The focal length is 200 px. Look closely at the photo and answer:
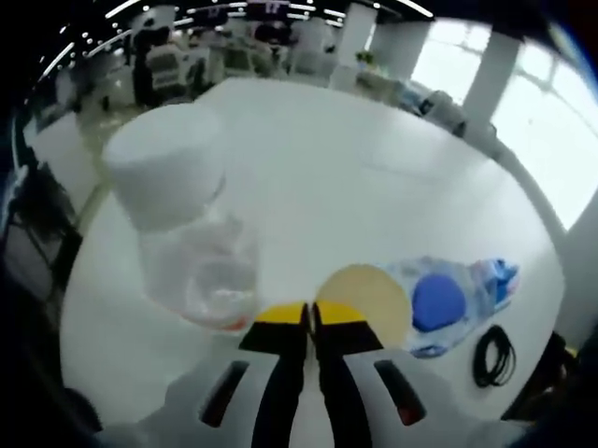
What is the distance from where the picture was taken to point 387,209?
0.984 feet

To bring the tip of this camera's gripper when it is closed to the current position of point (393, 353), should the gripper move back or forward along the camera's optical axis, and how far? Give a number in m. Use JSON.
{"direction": "back", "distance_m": 0.067}

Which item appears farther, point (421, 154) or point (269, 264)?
point (421, 154)

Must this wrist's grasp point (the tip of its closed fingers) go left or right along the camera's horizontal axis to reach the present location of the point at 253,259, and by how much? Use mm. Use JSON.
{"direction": "left", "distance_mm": 55}

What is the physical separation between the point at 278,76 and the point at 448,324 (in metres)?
2.225

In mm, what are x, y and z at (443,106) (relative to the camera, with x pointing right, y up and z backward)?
(1509, 1246, -1546)

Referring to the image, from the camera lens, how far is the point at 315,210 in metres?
0.267

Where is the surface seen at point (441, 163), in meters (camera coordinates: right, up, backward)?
(0.421, 0.174, -0.501)

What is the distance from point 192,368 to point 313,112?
58.9cm

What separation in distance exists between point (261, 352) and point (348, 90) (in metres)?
3.162

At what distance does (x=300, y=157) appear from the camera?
33.9 centimetres

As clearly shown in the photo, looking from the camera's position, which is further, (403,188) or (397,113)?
(397,113)

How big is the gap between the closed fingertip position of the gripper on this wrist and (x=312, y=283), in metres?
0.079

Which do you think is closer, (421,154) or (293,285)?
(293,285)

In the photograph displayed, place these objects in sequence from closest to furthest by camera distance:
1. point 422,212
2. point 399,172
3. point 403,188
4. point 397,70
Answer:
point 422,212 → point 403,188 → point 399,172 → point 397,70

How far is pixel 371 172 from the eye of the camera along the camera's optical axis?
0.357m

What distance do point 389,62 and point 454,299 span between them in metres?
5.476

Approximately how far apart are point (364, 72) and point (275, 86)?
2.675m

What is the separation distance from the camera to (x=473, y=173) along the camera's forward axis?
57.3cm

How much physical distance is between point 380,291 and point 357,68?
128.77 inches

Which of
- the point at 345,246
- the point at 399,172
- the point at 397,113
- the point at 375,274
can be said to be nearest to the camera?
the point at 375,274

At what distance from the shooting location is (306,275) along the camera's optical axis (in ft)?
0.675

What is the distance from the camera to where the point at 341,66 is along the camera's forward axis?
214.8 centimetres

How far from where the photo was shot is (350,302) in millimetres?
107

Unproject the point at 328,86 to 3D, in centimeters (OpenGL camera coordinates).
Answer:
(22.2, 138.4, -172.5)

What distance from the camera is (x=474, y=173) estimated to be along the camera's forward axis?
577mm

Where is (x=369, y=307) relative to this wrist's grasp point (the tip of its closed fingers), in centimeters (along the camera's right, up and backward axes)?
(4.0, -0.3, 1.6)
